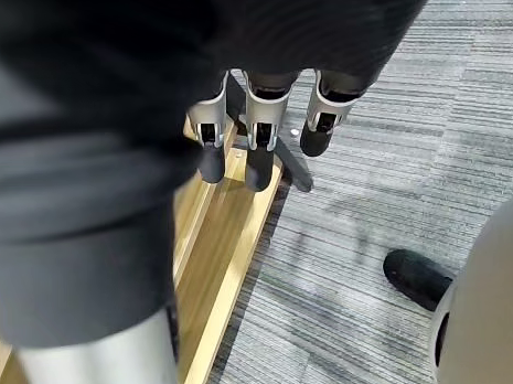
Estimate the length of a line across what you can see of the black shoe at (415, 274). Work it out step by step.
True size ≈ 6.6 cm
Edges: (404, 294), (425, 258)
Size in the image = √((425 − 404)² + (294 − 258)²) = 42 px
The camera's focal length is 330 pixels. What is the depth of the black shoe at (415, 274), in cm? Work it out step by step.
Distance from the camera = focal length × true size / size in the image = 330 × 6.6 / 42 = 51.9 cm
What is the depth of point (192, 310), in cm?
55.0
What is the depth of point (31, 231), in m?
0.044
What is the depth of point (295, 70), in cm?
8.8
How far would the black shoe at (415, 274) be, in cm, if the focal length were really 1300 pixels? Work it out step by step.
Distance from the camera = focal length × true size / size in the image = 1300 × 6.6 / 42 = 204.3 cm
